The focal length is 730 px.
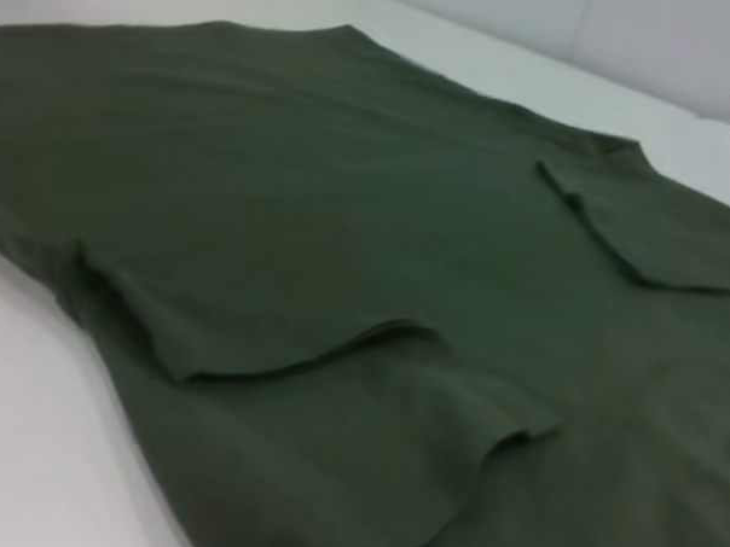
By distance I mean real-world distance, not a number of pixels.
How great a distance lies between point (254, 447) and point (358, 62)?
1.926 ft

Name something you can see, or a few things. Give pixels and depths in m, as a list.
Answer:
- shirt (339, 222): 0.424 m

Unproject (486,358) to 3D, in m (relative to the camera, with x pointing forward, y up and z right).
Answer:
(0.327, -0.037, 0.054)

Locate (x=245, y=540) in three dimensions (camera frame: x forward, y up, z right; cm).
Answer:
(21.7, -7.9, -3.5)

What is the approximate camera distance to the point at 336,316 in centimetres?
33.3

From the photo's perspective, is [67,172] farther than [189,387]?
Yes

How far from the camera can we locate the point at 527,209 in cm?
49.3

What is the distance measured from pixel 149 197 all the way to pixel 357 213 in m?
0.120

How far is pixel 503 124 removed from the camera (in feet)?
2.177

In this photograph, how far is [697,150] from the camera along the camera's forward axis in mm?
717

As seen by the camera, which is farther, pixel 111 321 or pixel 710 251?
pixel 710 251

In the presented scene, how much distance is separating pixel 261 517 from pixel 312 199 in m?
0.250

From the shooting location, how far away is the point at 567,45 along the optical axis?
3.220 ft

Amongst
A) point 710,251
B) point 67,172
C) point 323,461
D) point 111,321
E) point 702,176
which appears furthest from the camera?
point 702,176

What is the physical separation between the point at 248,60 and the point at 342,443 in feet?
1.667

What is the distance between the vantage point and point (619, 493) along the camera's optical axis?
26.7 cm

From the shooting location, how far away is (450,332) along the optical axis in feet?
1.113

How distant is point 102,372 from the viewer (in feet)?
0.890
